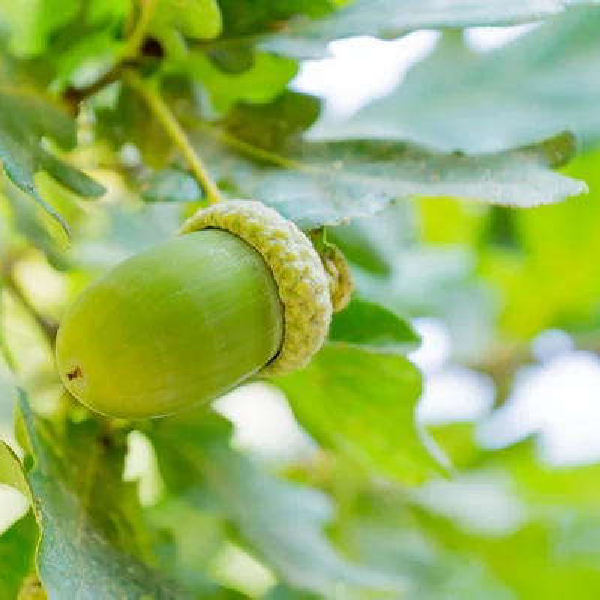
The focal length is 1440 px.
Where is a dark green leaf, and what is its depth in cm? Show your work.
Pixel: (368, 169)
Opposite edges: (202, 154), (582, 184)
Span in the image = √((582 − 202)² + (184 − 154)²) = 381 px
Actual span ≈ 3.8 cm
Depth = focal length × actual span ÷ span in the image = 1440 × 3.8 ÷ 381 = 14.4 cm
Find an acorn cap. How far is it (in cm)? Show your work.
Pixel: (285, 272)
Opposite edges: (238, 201), (320, 347)
Span in the image = √((320 − 238)² + (347 − 201)²) = 167 px
Actual span ≈ 1.5 cm
Depth = focal length × actual span ÷ span in the image = 1440 × 1.5 ÷ 167 = 12.9 cm
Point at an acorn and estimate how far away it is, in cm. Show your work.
Pixel: (198, 315)
Opposite edges: (62, 376), (342, 264)
Span in the image = √((342 − 62)² + (376 − 264)²) = 302 px
Actual span ≈ 2.6 cm
Depth = focal length × actual span ÷ span in the image = 1440 × 2.6 ÷ 302 = 12.4 cm
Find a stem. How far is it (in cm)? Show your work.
Pixel: (175, 133)
Opposite edges: (131, 71), (220, 201)
Span in the image = √((220 − 131)² + (201 − 71)²) = 158 px
Actual span ≈ 1.6 cm
Depth = focal length × actual span ÷ span in the image = 1440 × 1.6 ÷ 158 = 14.6 cm
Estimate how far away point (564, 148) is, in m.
0.146
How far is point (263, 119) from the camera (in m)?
0.155
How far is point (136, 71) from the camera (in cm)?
15.6
